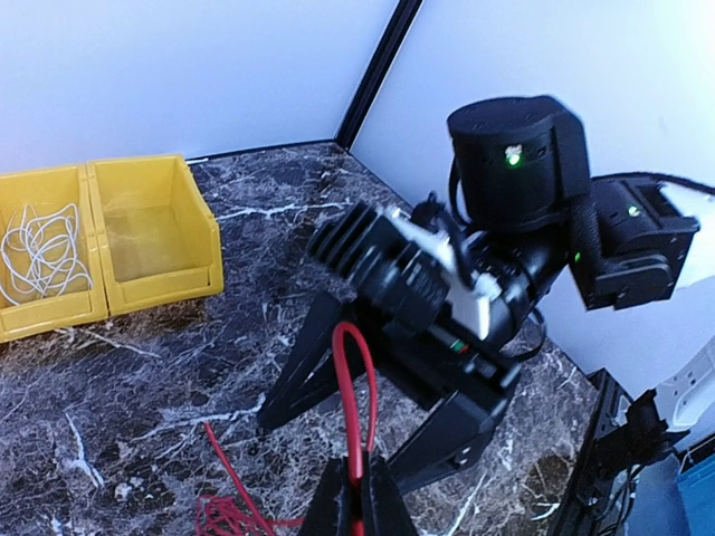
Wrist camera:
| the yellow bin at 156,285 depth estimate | 33 cm. |
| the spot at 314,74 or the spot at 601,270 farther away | The spot at 314,74. |
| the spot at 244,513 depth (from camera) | 26 cm. |
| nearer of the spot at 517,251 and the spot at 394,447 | The spot at 517,251. |
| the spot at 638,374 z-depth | 56 cm. |
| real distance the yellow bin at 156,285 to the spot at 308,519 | 32 cm. |
